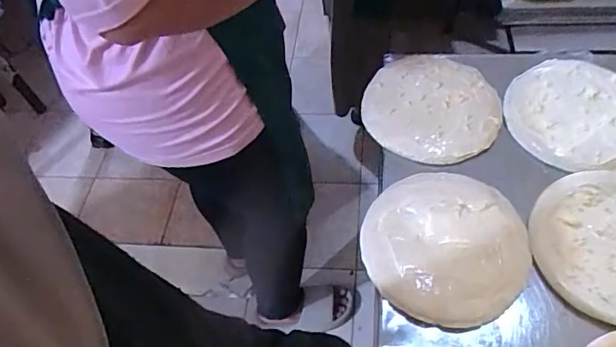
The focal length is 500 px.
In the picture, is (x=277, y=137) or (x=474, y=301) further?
(x=277, y=137)

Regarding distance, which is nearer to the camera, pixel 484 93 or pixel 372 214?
pixel 372 214

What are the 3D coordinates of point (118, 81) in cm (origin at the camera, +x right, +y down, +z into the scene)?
(-24.6, -12.0, 66.9)

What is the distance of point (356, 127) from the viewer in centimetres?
174.1

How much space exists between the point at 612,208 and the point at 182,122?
22.83 inches

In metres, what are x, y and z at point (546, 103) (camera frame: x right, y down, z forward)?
(0.345, -0.101, 0.689)

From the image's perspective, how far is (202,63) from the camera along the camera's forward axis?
666mm

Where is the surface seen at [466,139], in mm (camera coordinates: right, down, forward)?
(222, -47, 676)

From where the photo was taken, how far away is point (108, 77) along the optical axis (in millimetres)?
676

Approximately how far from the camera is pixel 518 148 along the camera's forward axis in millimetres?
671

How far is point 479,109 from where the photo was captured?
2.282 feet

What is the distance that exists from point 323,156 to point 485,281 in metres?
1.327

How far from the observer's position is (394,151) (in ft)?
2.246

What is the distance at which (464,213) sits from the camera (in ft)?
1.985

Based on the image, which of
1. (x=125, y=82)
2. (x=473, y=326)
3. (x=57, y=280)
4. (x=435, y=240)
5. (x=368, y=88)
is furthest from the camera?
(x=368, y=88)

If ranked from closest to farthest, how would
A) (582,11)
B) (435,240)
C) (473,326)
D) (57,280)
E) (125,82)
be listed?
(57,280) → (473,326) → (435,240) → (125,82) → (582,11)

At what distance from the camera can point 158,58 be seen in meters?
0.626

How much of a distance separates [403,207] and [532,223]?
0.161 meters

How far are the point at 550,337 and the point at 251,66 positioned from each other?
633 millimetres

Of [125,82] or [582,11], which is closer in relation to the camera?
[125,82]

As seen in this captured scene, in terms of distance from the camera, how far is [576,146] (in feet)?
2.123

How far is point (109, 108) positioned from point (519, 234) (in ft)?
1.868

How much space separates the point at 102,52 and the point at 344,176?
114.9 cm
